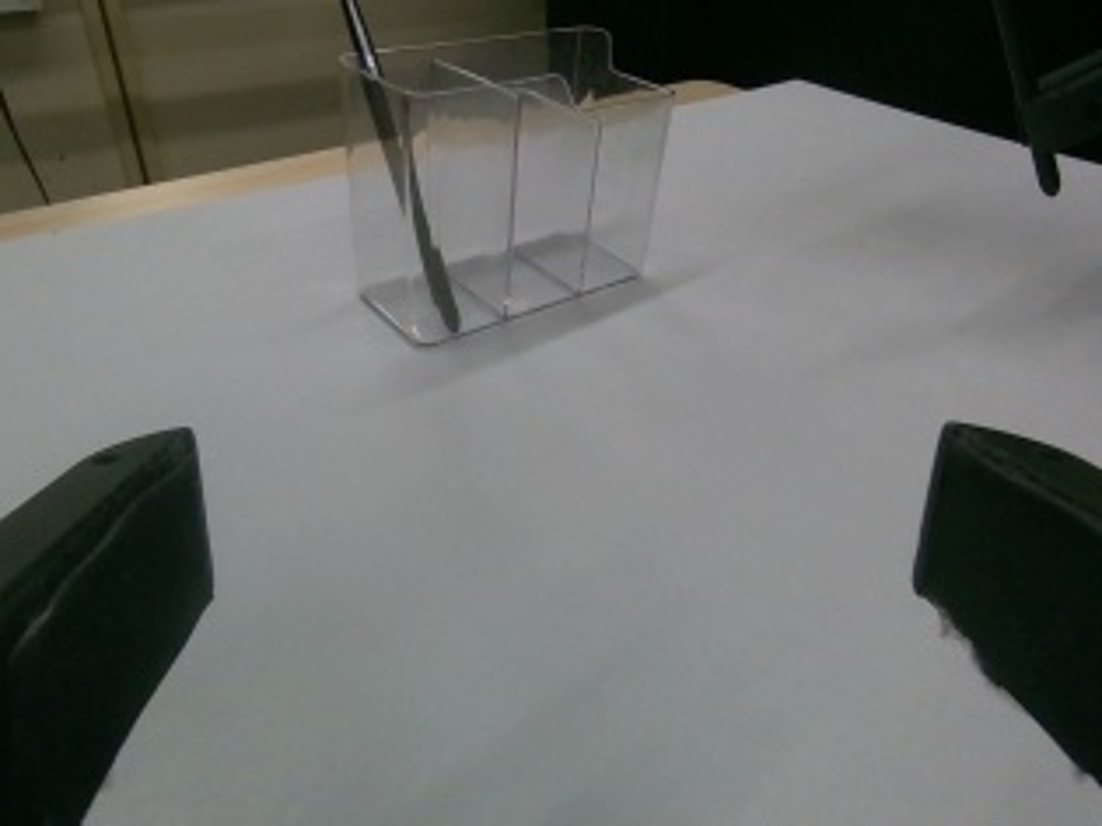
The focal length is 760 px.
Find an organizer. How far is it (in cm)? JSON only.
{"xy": [505, 173], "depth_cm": 28.3}
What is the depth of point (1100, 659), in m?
0.065
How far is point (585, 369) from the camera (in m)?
0.302
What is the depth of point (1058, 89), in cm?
30.2
